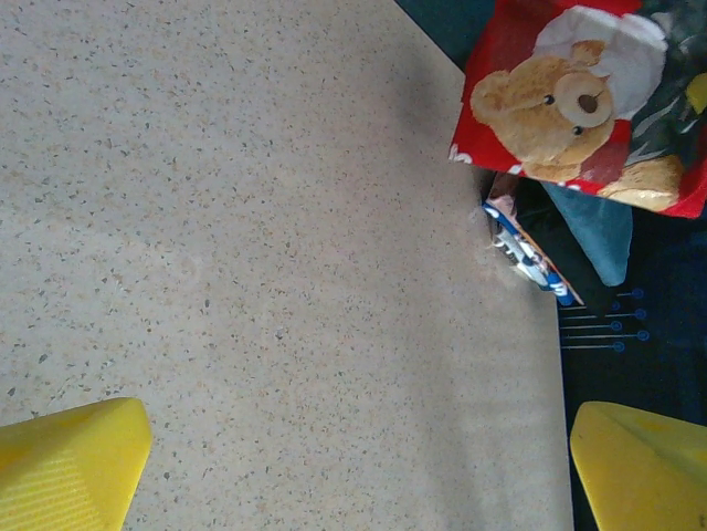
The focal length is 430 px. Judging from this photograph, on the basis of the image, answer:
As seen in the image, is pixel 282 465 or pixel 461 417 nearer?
pixel 282 465

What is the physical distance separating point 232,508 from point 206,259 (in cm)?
16.4

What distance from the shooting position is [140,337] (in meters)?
0.252

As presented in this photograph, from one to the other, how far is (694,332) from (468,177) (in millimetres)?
455

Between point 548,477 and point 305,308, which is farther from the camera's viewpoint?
point 548,477

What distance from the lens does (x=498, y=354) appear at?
1.959ft

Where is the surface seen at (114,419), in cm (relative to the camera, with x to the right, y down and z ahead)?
(-4.6, 3.0, 8.2)

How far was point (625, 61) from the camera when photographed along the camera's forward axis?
1.207 feet

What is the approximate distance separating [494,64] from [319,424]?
36.0 cm

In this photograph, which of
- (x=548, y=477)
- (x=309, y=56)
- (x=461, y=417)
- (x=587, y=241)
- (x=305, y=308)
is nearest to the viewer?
(x=305, y=308)

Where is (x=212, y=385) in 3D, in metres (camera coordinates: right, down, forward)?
(-0.092, 0.079, 0.281)

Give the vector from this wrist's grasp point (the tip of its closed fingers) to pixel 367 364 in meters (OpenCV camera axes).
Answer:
(0.011, 0.057, 0.301)

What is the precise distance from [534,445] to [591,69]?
520mm

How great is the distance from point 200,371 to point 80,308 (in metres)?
0.081

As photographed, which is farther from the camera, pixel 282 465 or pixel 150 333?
pixel 282 465

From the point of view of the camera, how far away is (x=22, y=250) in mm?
215

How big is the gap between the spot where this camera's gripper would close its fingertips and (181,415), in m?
0.209

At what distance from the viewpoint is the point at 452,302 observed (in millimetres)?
523

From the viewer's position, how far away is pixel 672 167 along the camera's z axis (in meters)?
0.373

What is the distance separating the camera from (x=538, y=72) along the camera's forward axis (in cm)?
39.0

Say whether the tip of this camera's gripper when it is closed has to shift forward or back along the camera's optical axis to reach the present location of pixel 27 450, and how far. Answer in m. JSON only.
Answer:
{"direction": "back", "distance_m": 0.024}

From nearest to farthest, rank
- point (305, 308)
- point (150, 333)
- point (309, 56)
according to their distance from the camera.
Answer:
1. point (150, 333)
2. point (305, 308)
3. point (309, 56)

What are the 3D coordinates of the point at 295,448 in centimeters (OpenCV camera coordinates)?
(-4.4, 13.8, 32.2)

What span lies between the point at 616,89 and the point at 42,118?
430 millimetres

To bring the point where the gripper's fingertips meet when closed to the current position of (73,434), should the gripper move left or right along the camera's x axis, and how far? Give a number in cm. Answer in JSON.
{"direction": "left", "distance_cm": 4.9}

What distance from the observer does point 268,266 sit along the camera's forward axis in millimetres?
328

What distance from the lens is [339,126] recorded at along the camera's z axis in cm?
41.3
